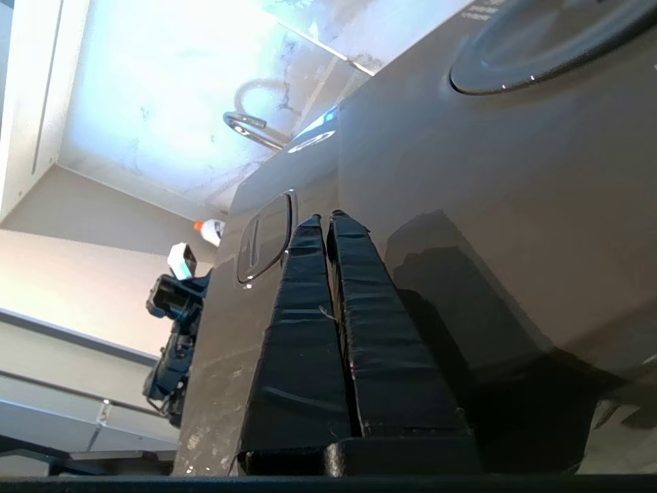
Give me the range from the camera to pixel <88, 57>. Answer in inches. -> The depth is 43.8 in.
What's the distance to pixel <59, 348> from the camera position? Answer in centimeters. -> 99.4 cm.
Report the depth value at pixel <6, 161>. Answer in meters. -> It's about 0.957 m away.
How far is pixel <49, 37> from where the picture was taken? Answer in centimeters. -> About 91.6 cm from the camera.
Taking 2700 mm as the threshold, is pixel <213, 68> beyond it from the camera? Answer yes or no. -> no
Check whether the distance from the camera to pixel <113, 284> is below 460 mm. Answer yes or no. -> no
